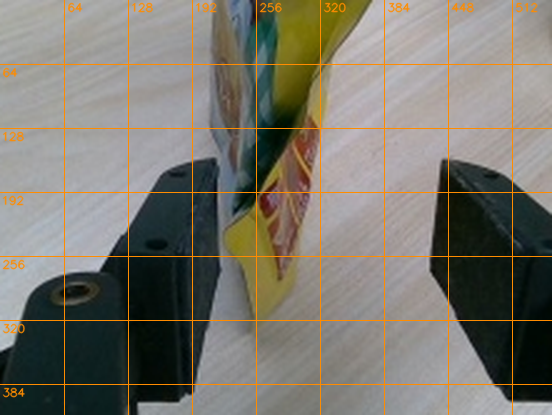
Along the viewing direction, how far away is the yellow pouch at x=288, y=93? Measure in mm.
Estimated at 89 millimeters.
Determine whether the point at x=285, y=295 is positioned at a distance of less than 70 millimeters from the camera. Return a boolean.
false
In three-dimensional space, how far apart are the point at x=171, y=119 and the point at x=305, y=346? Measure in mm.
roughly 96 millimeters
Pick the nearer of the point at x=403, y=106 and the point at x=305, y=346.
The point at x=305, y=346.
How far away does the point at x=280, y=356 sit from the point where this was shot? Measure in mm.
Looks like 154 millimeters.
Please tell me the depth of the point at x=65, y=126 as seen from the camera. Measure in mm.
Maybe 193 millimeters.
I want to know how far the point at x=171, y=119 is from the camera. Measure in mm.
Roughly 199 millimeters.
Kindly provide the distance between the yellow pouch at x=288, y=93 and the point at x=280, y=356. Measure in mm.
Close to 89 millimeters.
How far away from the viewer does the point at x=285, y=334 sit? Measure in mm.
Somewhere near 158 millimeters.
